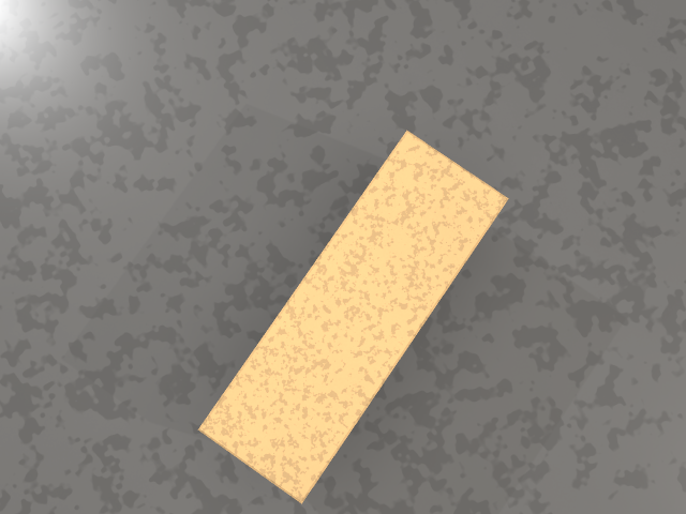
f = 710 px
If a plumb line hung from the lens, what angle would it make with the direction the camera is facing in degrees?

approximately 5 degrees

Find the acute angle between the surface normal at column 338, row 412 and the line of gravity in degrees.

approximately 0 degrees

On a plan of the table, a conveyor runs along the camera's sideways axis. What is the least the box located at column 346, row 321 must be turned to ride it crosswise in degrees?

approximately 36 degrees

